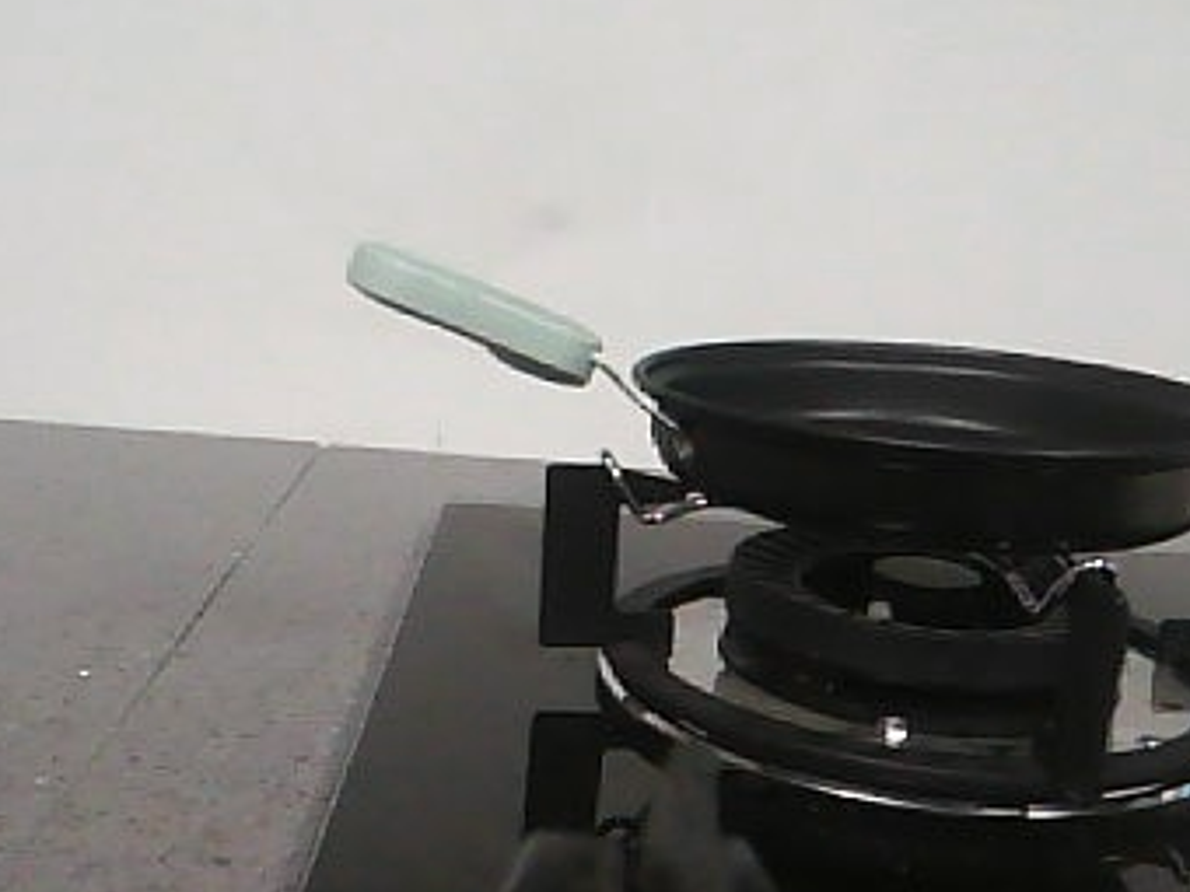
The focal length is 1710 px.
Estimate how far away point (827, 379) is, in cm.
52.4
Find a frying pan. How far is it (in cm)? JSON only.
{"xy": [967, 449], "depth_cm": 38.0}
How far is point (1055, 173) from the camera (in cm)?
70.7
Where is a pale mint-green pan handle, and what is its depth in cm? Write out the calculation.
Position in the image: (530, 337)
Edge pixels: (352, 263), (597, 366)
Size in pixels = √((597 - 352)² + (366 - 263)²) = 266 px
Actual size ≈ 6.2 cm
Distance = focal length · actual size / size in pixels = 1710 · 6.2 / 266 = 39.9 cm
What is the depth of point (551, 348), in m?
0.409
